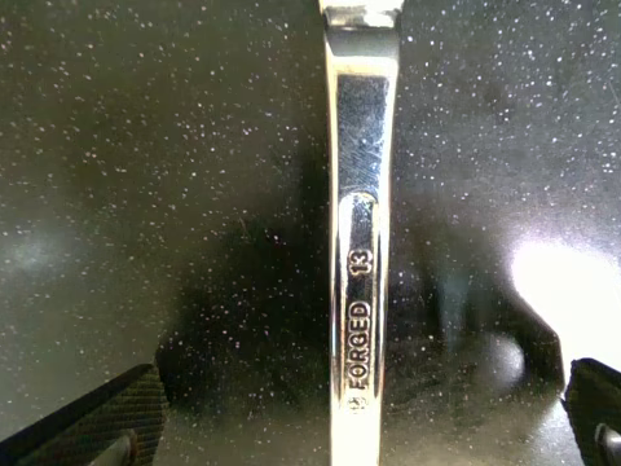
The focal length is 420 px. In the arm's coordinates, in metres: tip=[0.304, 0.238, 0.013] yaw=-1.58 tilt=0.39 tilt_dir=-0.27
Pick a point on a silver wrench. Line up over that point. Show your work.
Silver wrench: at (362, 335)
Going straight down, the gripper lands at: (356, 389)
Gap right in the image ≈ 0.001 m
Gap up in the image ≈ 0.013 m
Image right, in the arm's axes = (cos(yaw), sin(yaw)) = (cos(-1.58), sin(-1.58)) = (-0.009, -1.000)
Image up, in the arm's axes = (-sin(yaw), cos(yaw)) = (1.000, -0.009)
Move = gap right · image right + gap up · image up = 0.001 · (-0.009, -1.000) + 0.013 · (1.000, -0.009) = (0.013, -0.001) m
Target = tip + move = (0.304, 0.238) + (0.013, -0.001) = (0.317, 0.237) m
Length of the move = √(0.013² + (-0.001)²) = 0.013 m
Lined up before moving (within 0.02 m)? 0.013 < 0.02, so yes
